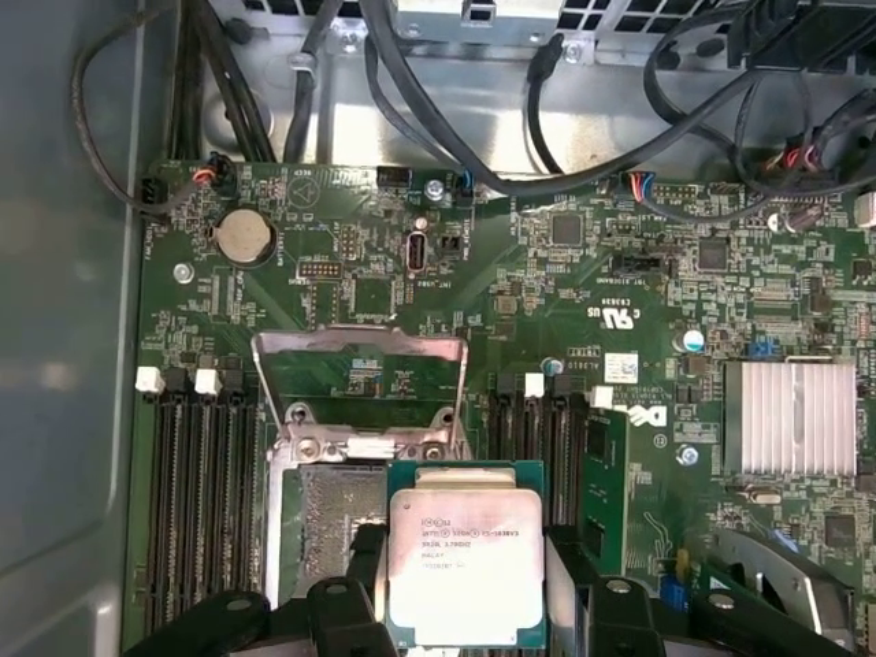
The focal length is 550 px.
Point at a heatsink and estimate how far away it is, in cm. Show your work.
Pixel: (789, 411)
Edge pixels: (726, 417), (855, 419)
Size in pixels = sqrt((855 - 726)^2 + (419 - 417)^2) = 129 px
Real size: about 4.7 cm
Depth = focal length * real size / size in pixels = 550 * 4.7 / 129 = 20.0 cm
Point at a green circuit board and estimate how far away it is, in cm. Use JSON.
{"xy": [582, 288], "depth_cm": 21.0}
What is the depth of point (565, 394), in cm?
19.1
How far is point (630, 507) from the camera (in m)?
0.207
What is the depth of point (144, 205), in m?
0.189
